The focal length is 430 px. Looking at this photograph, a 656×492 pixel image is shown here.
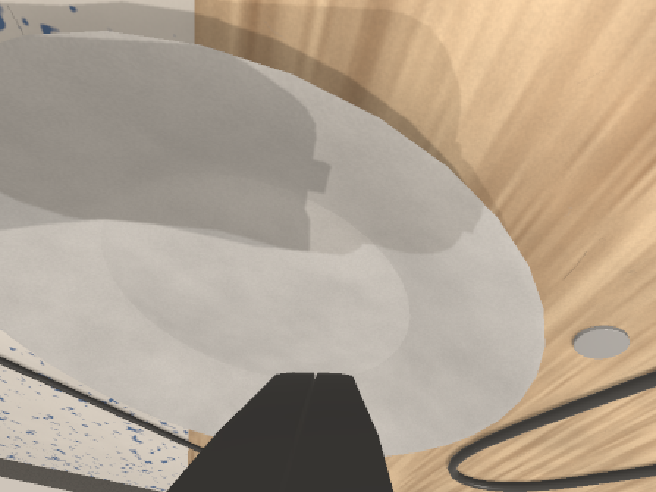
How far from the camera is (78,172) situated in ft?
0.439

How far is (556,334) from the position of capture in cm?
14.5

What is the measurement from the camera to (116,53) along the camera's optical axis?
0.089 metres

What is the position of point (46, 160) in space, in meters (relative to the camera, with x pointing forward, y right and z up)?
(0.129, -0.074, 0.023)

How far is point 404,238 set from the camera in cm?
12.0

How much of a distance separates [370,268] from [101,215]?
3.49 inches

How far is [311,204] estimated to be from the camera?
12.6 cm

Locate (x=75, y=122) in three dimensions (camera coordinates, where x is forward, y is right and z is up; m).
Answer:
(0.114, -0.059, 0.030)

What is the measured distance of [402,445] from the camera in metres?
0.191

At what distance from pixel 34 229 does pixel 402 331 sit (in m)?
0.127

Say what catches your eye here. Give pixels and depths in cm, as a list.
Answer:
- plate (214, 235): 14.6 cm
- coin (600, 342): 14.0 cm

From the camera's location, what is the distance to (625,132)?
91mm

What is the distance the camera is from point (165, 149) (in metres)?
0.120

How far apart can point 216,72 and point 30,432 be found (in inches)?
15.19

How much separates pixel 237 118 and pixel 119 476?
0.424m
